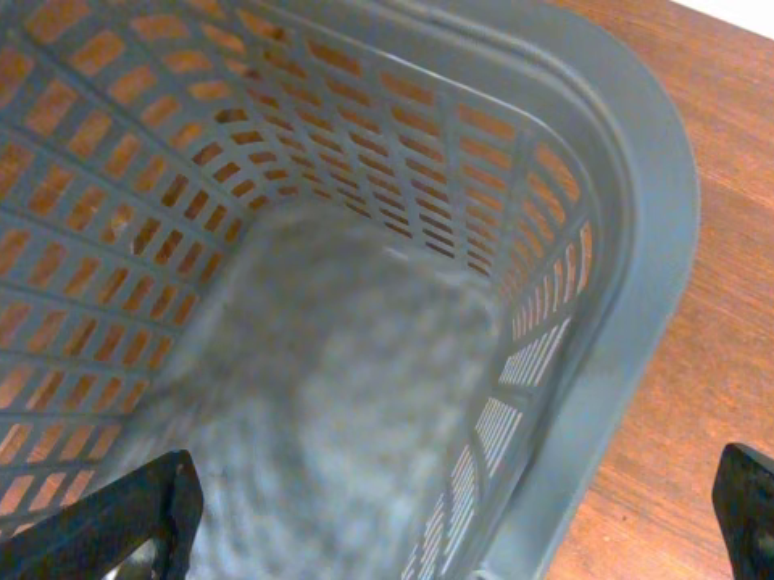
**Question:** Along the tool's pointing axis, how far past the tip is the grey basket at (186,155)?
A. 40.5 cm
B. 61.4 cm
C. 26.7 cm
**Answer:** C.

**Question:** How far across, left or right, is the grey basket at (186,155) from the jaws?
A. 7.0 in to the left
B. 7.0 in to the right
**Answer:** A.

